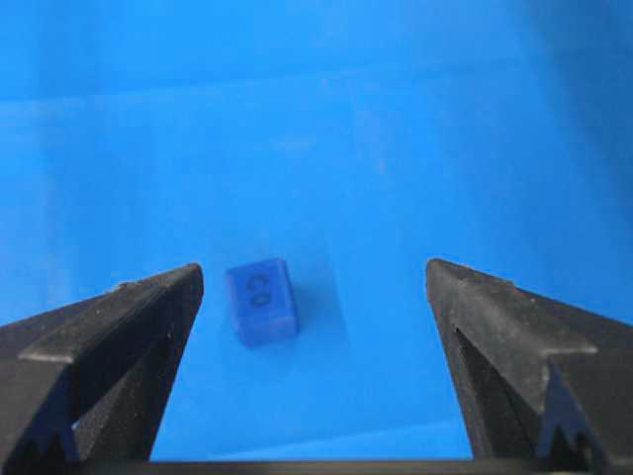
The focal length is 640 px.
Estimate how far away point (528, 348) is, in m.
0.095
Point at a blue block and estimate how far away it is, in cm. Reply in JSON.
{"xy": [260, 291], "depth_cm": 39.0}
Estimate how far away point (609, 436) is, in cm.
7.8
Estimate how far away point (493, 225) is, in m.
0.453
